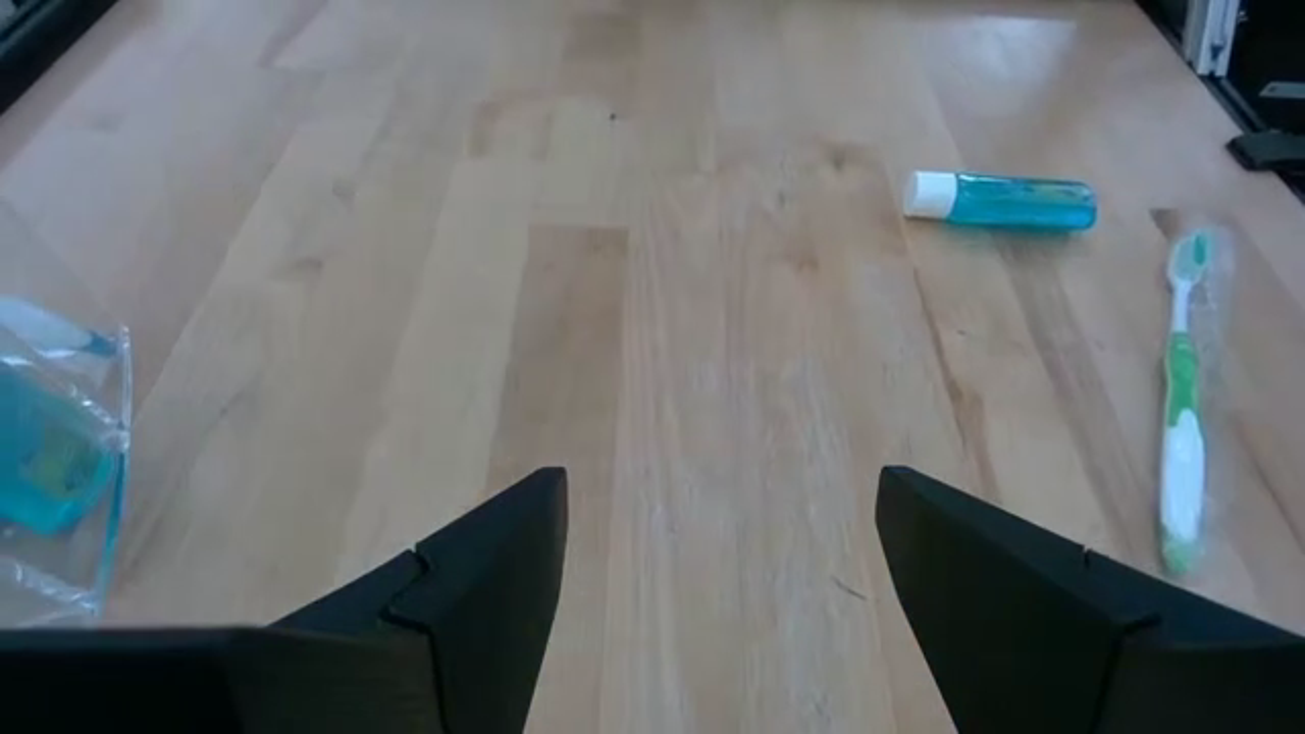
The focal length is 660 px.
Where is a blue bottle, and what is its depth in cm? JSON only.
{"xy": [981, 200], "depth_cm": 32.6}
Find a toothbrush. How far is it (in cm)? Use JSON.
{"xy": [1189, 257], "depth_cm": 31.6}
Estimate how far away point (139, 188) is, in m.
0.327
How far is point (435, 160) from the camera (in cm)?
34.9
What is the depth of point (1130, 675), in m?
0.056
